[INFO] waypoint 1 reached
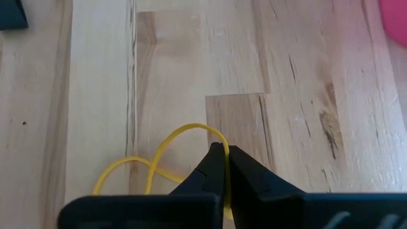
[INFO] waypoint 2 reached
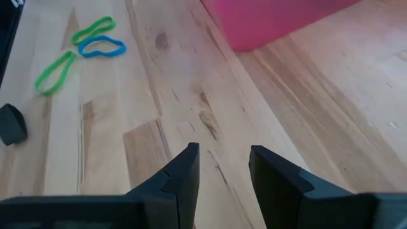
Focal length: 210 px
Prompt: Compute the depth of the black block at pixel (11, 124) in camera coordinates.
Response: Looks like 9.0 in.

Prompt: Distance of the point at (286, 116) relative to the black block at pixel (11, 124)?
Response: 11.4 in

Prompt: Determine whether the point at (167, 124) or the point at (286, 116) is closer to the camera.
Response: The point at (286, 116) is closest.

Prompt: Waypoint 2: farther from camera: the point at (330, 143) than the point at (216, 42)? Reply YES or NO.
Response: NO

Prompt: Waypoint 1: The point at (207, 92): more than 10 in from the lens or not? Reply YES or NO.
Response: NO

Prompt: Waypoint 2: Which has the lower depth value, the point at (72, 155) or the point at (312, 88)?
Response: Should be the point at (312, 88).

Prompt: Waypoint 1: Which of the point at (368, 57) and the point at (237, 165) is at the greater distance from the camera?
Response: The point at (368, 57) sits farther back.

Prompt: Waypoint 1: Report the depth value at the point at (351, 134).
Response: I'd say 5.3 in.

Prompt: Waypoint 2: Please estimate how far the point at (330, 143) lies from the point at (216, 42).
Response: I get 5.8 in.

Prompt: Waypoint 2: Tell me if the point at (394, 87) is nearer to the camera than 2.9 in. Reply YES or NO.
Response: NO

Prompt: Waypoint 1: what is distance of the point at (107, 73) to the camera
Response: 5.3 in, roughly.

